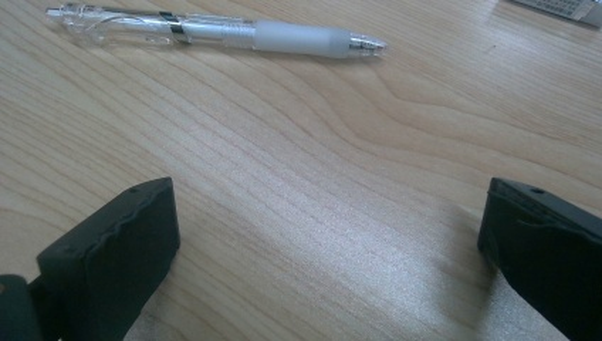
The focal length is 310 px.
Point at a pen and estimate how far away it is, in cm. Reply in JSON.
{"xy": [98, 24], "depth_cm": 13.2}
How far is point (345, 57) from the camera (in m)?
0.128
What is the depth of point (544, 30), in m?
0.139
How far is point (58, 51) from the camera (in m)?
0.134
